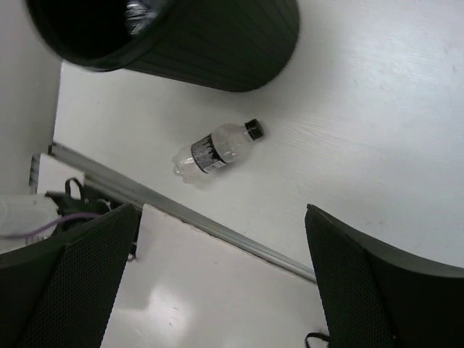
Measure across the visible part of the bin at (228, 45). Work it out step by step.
Actual size ~ 30.0 cm
Edges: (48, 46), (294, 46)
Size in pixels = 294 - 48 = 246 px
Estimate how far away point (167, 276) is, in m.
0.57
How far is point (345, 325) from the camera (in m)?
0.10
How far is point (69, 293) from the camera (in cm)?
9.0
